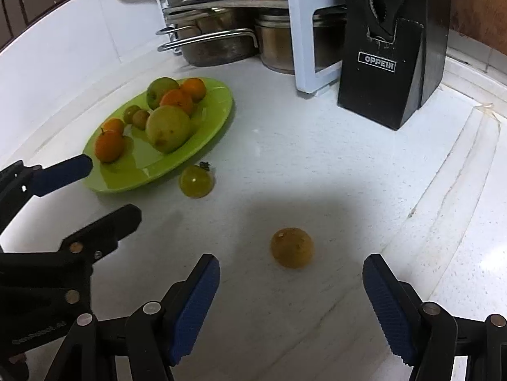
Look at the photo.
Operator: Which direction, right or left as seen by the camera, moves the brown round fruit at [291, 245] horizontally farther from the yellow-green fruit at [167, 125]?
Robot: right
Operator: Is it false that the plate at [140, 164] sits right of the photo's centre?
Robot: yes
Operator: If this photo were turned upside down, would the black knife block at [391, 73] show up to the left or right of the brown round fruit at [291, 245]?
Robot: left
Operator: Suppose someone at the camera is told the black knife block at [391, 73] is leftward of the yellow-green fruit at [167, 125]. Were they told the truth?
Robot: no
